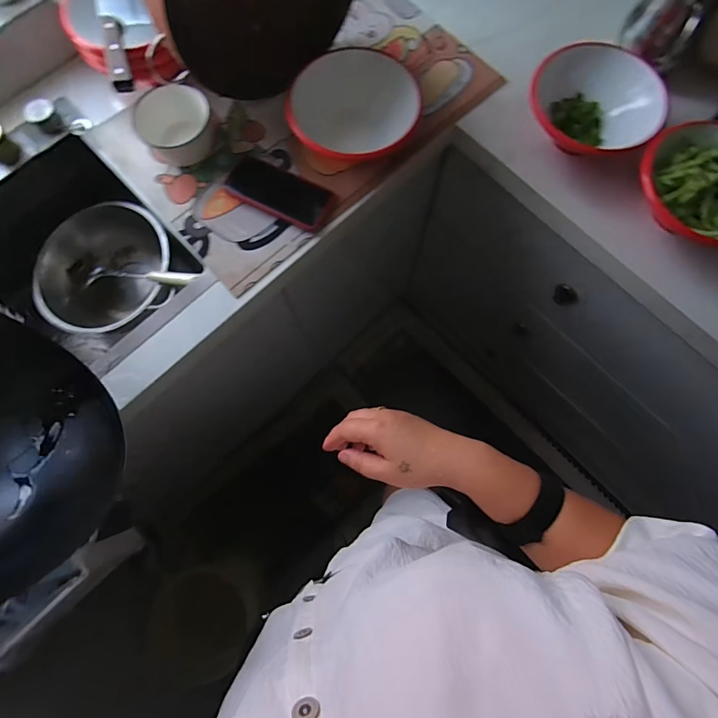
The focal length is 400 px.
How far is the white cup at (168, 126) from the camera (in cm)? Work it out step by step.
Opposite edges: (174, 83), (174, 167)
Actual size ≈ 13.0 cm
Size in the image = 167 - 83 = 84 px
Distance from the camera = focal length × actual size / size in the image = 400 × 13.0 / 84 = 61.9 cm
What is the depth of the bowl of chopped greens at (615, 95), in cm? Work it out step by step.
Opposite edges: (528, 97), (668, 97)
Actual size ≈ 21.6 cm
Size in the image = 668 - 528 = 140 px
Distance from the camera = focal length × actual size / size in the image = 400 × 21.6 / 140 = 61.7 cm
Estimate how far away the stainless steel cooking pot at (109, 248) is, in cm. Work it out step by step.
Opposite edges: (34, 266), (169, 265)
Actual size ≈ 25.9 cm
Size in the image = √((169 - 34)² + (266 - 265)²) = 135 px
Distance from the camera = focal length × actual size / size in the image = 400 × 25.9 / 135 = 76.7 cm
